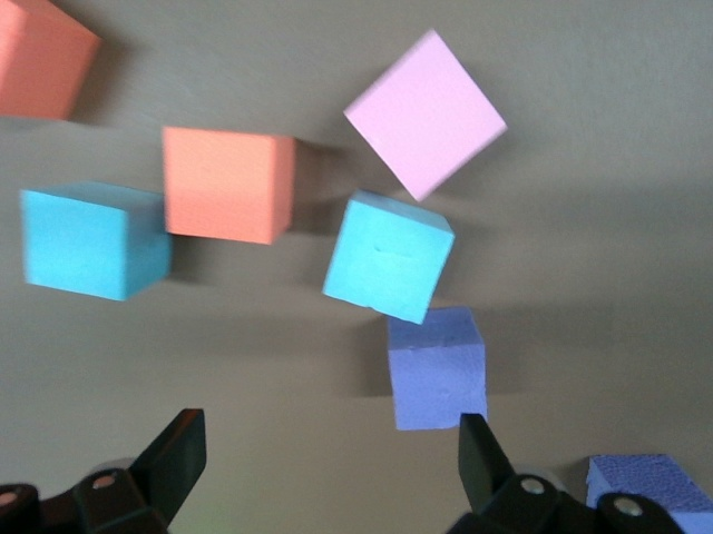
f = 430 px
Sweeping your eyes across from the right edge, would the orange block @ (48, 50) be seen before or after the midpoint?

after

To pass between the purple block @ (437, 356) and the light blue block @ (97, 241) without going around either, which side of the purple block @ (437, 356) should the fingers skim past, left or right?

left

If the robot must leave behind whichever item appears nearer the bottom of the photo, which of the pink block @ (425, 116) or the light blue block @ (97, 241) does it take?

the pink block

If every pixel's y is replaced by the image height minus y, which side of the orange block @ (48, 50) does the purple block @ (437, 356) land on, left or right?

right

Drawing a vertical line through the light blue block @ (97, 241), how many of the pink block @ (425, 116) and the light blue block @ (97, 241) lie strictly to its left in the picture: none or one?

none

